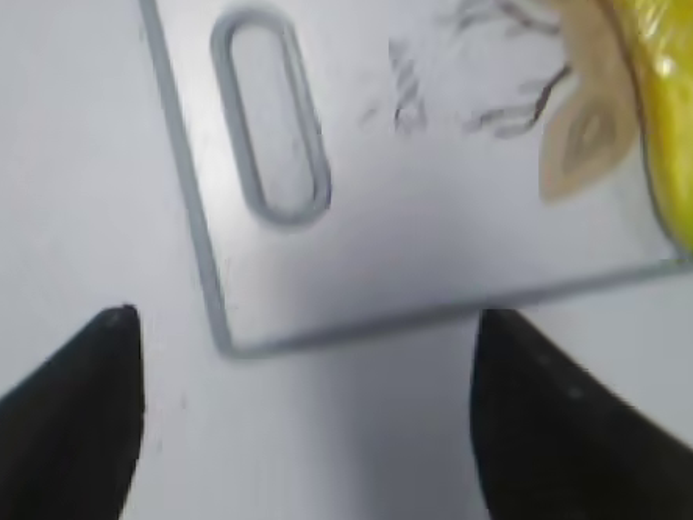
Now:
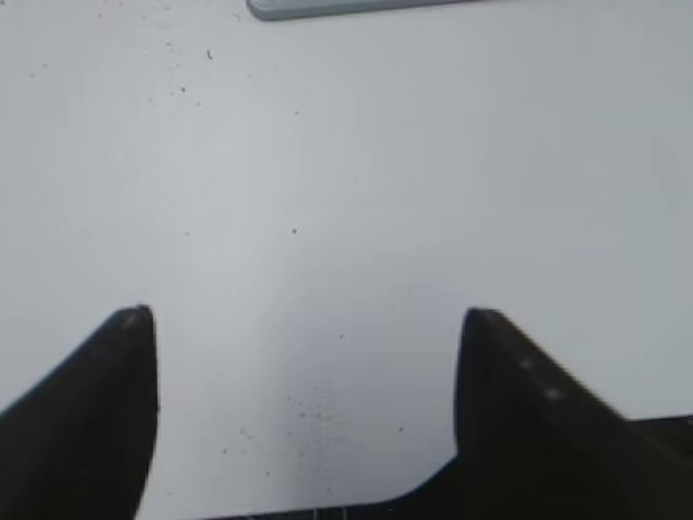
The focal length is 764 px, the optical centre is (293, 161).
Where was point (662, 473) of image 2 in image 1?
on the gripper
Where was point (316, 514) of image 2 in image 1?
out of view
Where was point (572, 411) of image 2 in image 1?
on the gripper
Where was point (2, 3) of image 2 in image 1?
out of view
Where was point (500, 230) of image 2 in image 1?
out of view
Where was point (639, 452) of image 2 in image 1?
on the gripper
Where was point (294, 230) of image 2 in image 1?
out of view
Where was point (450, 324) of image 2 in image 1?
out of view
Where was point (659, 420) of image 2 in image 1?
out of view
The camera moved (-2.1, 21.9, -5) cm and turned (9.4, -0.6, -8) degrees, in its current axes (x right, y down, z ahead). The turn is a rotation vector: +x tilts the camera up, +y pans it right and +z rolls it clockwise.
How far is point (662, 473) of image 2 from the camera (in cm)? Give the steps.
Same point in image 1: it moves with the camera, so can't triangulate
Estimated depth ≈ 7.5 cm
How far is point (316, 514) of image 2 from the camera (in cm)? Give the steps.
Same point in image 1: out of view, so can't triangulate
Estimated depth ≈ 33.2 cm
